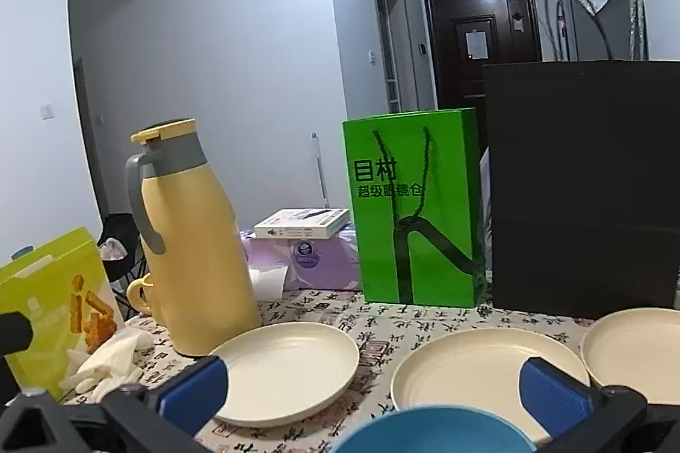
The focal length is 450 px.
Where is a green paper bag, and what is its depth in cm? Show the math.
Location: (411, 166)
Endpoints: (408, 113), (426, 304)
Size in pixels = √((426 - 408)² + (304 - 113)²) = 192 px
Actual size ≈ 28.3 cm
Distance = focal length × actual size / size in pixels = 450 × 28.3 / 192 = 66.3 cm
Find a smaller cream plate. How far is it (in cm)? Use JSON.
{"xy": [284, 370], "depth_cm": 55.3}
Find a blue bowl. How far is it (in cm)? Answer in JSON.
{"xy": [419, 443], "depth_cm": 34.4}
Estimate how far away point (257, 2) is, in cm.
283.2
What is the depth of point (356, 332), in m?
0.624
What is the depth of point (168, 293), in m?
0.574
